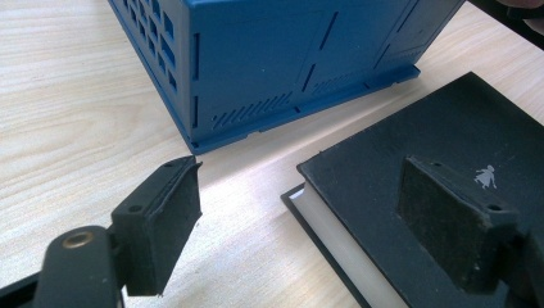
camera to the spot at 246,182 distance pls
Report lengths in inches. around 6.9 in
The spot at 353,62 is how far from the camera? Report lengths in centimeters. around 20.9 cm
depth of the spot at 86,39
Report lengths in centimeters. around 20.9 cm
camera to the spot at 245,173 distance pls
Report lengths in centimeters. around 17.8 cm
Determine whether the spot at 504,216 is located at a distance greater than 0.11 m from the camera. no
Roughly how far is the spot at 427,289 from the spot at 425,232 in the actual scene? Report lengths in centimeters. around 5.8 cm
